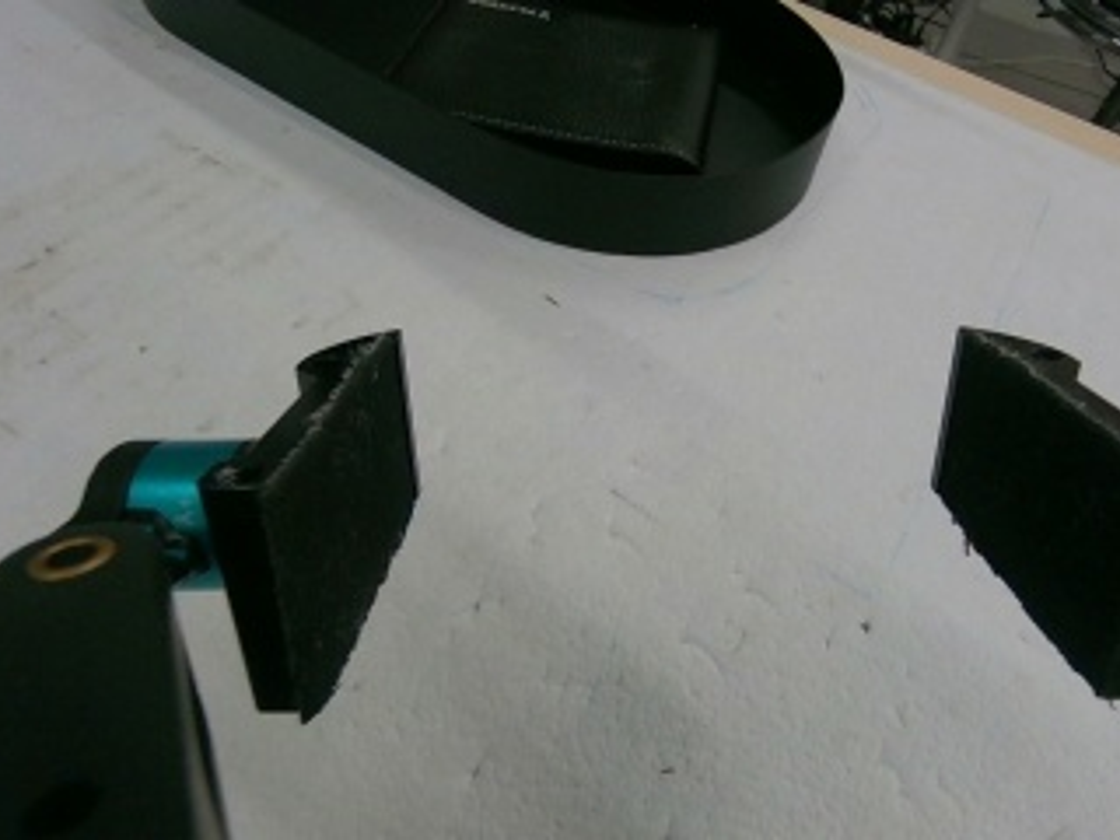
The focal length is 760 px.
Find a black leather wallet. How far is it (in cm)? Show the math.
Position in the image: (582, 78)
Opposite edges: (407, 54), (710, 106)
Span in pixels = √((710 - 407)² + (106 - 54)²) = 307 px
Real span ≈ 10.9 cm
Depth = focal length × real span / span in pixels = 760 × 10.9 / 307 = 27.0 cm
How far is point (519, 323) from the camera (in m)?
0.215
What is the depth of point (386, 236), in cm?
22.9
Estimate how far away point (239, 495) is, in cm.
6.9
